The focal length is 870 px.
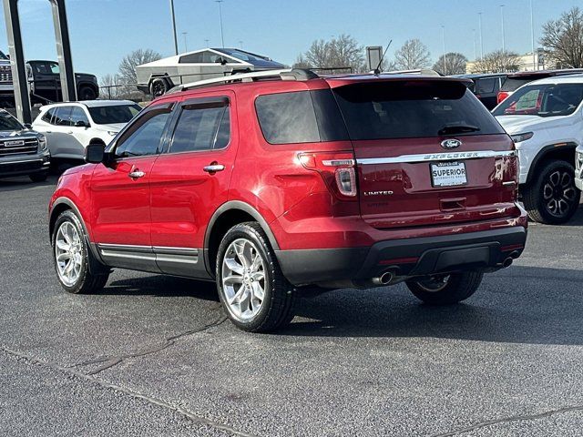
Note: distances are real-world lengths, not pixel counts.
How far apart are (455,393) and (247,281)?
1.91 metres

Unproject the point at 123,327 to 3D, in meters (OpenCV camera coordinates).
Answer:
(-1.27, 0.82, 6.57)

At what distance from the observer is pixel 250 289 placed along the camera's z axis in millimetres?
6148

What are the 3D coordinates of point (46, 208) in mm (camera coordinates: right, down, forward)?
(-4444, -173, 15758)

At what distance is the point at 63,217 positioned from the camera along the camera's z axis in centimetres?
811

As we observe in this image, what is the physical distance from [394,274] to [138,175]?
248 centimetres

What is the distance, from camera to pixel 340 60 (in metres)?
54.0

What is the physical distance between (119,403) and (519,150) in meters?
7.70

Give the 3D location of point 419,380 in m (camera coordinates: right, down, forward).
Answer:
(0.73, 0.93, 4.99)

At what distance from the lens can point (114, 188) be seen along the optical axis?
738 cm

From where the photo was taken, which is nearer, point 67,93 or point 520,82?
point 520,82

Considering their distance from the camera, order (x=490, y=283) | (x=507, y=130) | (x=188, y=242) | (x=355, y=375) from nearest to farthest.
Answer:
(x=355, y=375)
(x=188, y=242)
(x=490, y=283)
(x=507, y=130)

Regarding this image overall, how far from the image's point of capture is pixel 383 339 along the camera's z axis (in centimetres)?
595

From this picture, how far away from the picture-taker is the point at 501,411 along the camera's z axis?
14.6 ft

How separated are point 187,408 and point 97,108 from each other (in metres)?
18.4

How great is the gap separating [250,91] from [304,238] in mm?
1268

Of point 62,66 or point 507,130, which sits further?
point 62,66

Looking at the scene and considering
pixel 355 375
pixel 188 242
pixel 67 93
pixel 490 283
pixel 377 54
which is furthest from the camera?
pixel 67 93

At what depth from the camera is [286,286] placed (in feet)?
19.3

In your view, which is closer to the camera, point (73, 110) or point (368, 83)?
point (368, 83)

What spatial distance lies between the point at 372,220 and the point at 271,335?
1192 mm

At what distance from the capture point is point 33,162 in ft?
69.1

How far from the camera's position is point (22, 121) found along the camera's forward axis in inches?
1080
